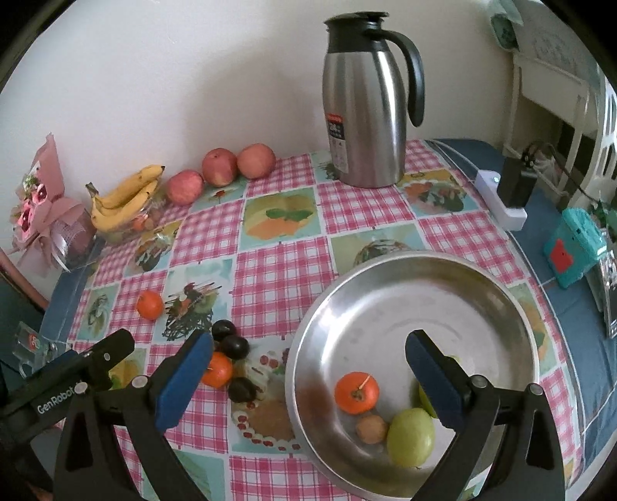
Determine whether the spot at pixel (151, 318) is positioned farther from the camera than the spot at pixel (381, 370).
Yes.
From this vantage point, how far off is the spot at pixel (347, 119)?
Approx. 10.7 inches.
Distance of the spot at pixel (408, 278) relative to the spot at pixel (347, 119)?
Approx. 8.6 inches.
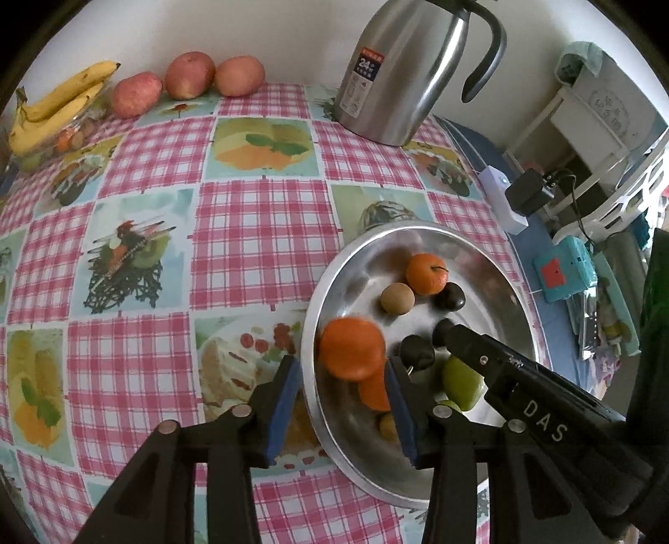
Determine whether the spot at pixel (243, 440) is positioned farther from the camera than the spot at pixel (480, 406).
No.
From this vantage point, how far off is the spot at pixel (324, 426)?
Approx. 5.0 inches.
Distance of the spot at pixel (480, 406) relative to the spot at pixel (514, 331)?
Approx. 3.3 inches.
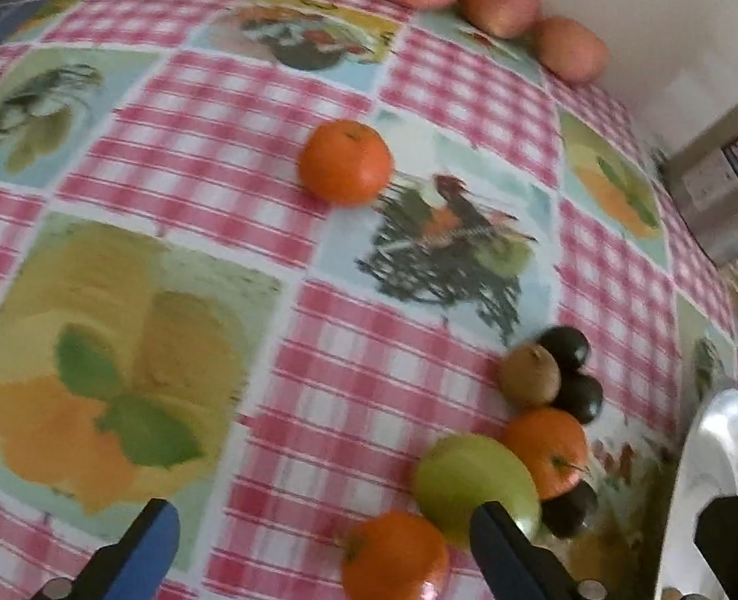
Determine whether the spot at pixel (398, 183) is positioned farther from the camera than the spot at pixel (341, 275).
Yes.
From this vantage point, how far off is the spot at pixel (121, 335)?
Approx. 5.1 inches.
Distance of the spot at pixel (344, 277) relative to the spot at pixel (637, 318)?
Approx. 7.4 inches.
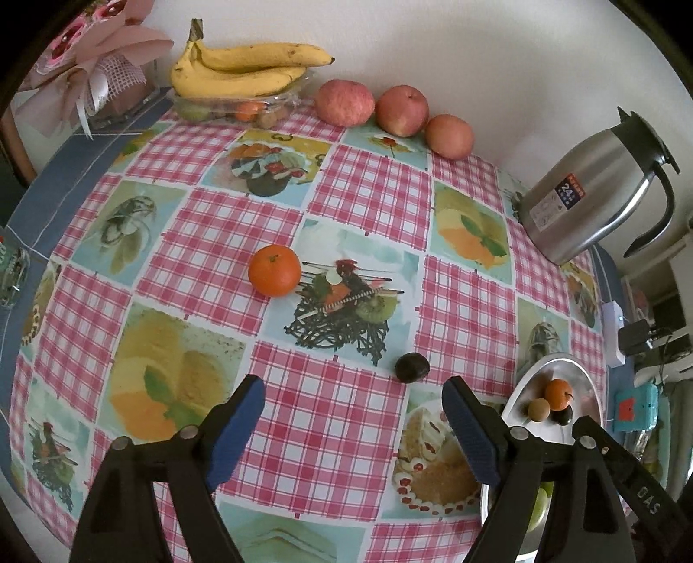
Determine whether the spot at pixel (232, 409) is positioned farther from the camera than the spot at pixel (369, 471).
No.
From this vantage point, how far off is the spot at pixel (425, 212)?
Approx. 10.5 inches.
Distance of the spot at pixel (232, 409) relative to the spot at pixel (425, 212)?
Approx. 10.2 inches.
